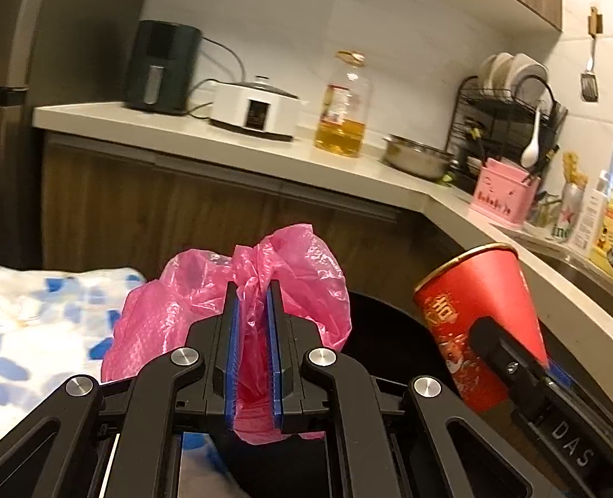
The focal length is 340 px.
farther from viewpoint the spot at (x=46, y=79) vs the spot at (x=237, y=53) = the spot at (x=237, y=53)
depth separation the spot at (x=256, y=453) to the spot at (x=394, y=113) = 99.2 centimeters
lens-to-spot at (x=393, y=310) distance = 39.2 centimeters
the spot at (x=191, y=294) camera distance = 12.6 centimeters
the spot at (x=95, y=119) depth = 61.4 centimeters
